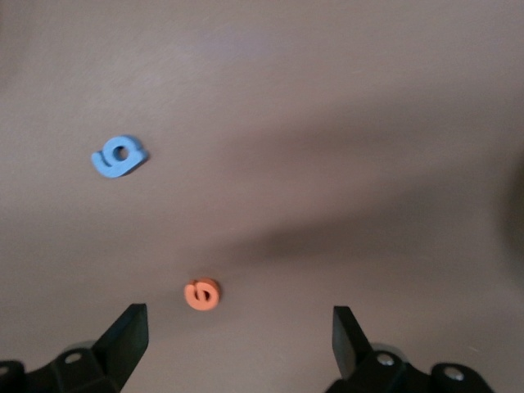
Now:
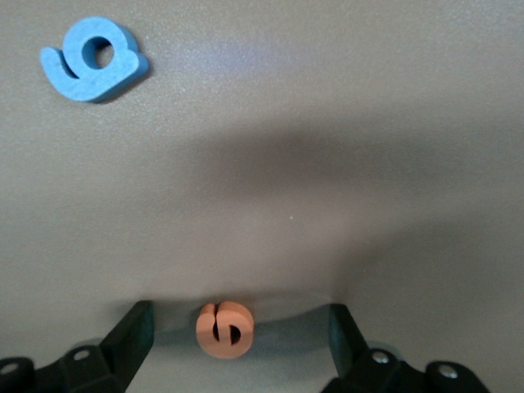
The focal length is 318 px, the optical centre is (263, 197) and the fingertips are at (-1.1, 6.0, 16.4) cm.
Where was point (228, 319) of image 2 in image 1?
[202, 287]
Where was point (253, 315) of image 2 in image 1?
[217, 283]
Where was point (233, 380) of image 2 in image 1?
[211, 323]
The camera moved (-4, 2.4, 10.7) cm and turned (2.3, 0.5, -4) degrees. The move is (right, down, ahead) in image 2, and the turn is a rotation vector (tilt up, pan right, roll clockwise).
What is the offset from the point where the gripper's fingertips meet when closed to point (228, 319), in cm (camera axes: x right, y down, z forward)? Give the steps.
Match in image 1: (202, 287)
Lens distortion: small
Without the rotation = (202, 287) rotated by (-2.3, -0.5, 4) degrees = (192, 296)
Parallax in x = 192 - 228 = -36 px
Pixels from centre = 192 - 263 = -71 px
Depth = (focal length · move right - pixels from centre · move ahead) / parallax = (318 · (-4) - (-71) · 10.7) / (-36) = (-1272 - (-759.7)) / (-36) = -512.3 / (-36) = 14.2 cm
Right of the camera = (x - centre x) · depth / focal length = (228 - 263) · 14.2 / 318 = -1.6 cm
Down from the camera = (y - centre y) · depth / focal length = (319 - 197) · 14.2 / 318 = 5.4 cm
Offset = (right, down, depth) - fingertips = (-1.6, 5.4, 14.2) - (-1.1, 6.0, 16.4) = (-0.5, -0.6, -2.2) cm
Would closing now pinch that exact spot? yes
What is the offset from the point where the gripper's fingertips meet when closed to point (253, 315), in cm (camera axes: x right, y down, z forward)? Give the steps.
Match in image 1: (217, 283)
Lens distortion: small
Without the rotation = (217, 283) rotated by (-2.3, -0.5, 4) degrees = (207, 293)
Parallax in x = 207 - 253 = -46 px
Pixels from centre = 207 - 263 = -56 px
Depth = (focal length · move right - pixels from centre · move ahead) / parallax = (318 · (-4) - (-56) · 10.7) / (-46) = (-1272 - (-599.2)) / (-46) = -672.8 / (-46) = 14.6 cm
Right of the camera = (x - centre x) · depth / focal length = (253 - 263) · 14.6 / 318 = -0.5 cm
Down from the camera = (y - centre y) · depth / focal length = (315 - 197) · 14.6 / 318 = 5.4 cm
Offset = (right, down, depth) - fingertips = (-0.5, 5.4, 14.6) - (-1.1, 6.0, 16.4) = (0.6, -0.6, -1.8) cm
Would closing now pinch that exact spot? yes
